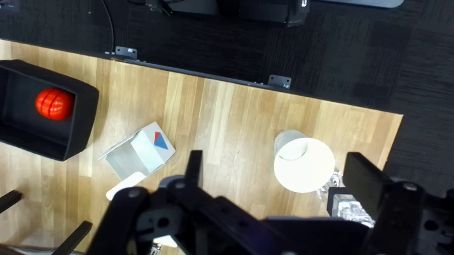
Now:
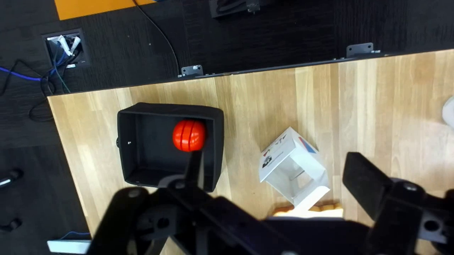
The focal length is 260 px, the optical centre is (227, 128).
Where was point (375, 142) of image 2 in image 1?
[221, 154]
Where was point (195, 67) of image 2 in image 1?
[130, 50]
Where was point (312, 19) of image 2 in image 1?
[247, 41]
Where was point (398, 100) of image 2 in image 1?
[245, 123]
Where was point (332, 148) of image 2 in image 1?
[186, 150]
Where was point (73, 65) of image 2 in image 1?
[0, 6]
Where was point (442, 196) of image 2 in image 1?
[264, 210]
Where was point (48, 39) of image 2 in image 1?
out of view
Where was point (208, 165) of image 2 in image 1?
[72, 138]
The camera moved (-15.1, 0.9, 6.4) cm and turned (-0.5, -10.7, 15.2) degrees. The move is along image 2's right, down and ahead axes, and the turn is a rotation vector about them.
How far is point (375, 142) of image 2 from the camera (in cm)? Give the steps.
In image 1: (221, 154)
Lens distortion: small
With the camera's turn undone = (221, 154) rotated by (0.5, 10.7, -15.2) degrees = (276, 146)
Shift in x = 276 - 375 = -99 px
Pixels from centre = 276 - 227 = 49 px
Depth = (focal length * move right - pixels from centre * move ahead) / shift = (260 * (-15.1) - 49 * 6.4) / (-99) = (-3926 - 313.6) / (-99) = -4239.6 / (-99) = 42.8 cm
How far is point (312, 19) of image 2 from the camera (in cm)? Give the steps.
In image 1: (247, 41)
Lens distortion: small
With the camera's turn undone = (247, 41) rotated by (0.5, 10.7, -15.2) degrees = (272, 28)
Shift in x = 272 - 312 = -40 px
Pixels from centre = 272 - 227 = 45 px
Depth = (focal length * move right - pixels from centre * move ahead) / shift = (260 * (-15.1) - 45 * 6.4) / (-40) = (-3926 - 288) / (-40) = -4214 / (-40) = 105.3 cm
